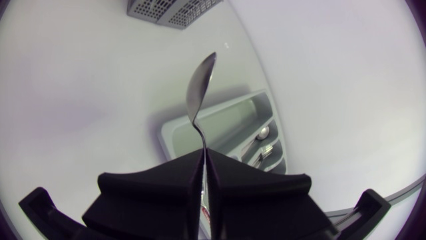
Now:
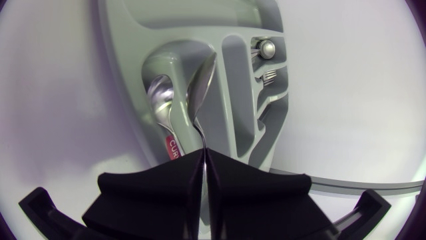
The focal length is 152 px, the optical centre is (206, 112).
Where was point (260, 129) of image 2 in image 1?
hidden
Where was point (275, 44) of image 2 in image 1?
[268, 126]
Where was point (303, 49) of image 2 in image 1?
[299, 109]
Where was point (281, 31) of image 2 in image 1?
[272, 114]
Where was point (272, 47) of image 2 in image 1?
[266, 128]
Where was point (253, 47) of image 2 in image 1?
[251, 136]
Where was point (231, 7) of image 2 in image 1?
[230, 117]
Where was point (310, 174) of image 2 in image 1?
[328, 209]
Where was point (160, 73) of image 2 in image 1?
hidden
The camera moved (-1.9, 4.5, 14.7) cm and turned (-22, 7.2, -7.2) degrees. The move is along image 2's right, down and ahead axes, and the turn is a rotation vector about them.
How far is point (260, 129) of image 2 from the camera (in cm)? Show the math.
Same point in image 1: hidden, so can't triangulate
Depth ~ 19.1 cm
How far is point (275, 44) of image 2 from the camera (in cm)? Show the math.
Same point in image 1: (268, 126)
Lens distortion: too large to triangulate
Depth ~ 29.8 cm
